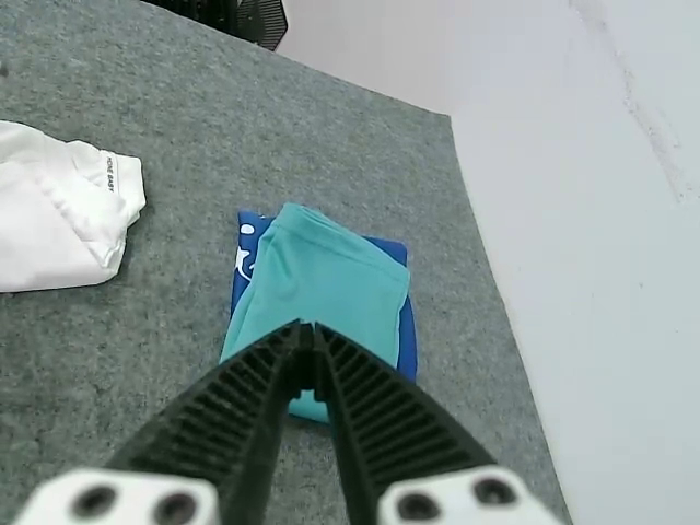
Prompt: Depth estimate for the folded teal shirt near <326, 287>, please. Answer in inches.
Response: ~16.3 in

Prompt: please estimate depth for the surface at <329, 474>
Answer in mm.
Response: ~388 mm

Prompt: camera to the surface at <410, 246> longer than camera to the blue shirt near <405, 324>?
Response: yep

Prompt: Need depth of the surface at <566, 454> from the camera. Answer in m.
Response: ~0.536 m

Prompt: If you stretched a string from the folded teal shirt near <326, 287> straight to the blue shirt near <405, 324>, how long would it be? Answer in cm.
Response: ~10.3 cm

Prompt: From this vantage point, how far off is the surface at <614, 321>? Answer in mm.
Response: ~514 mm

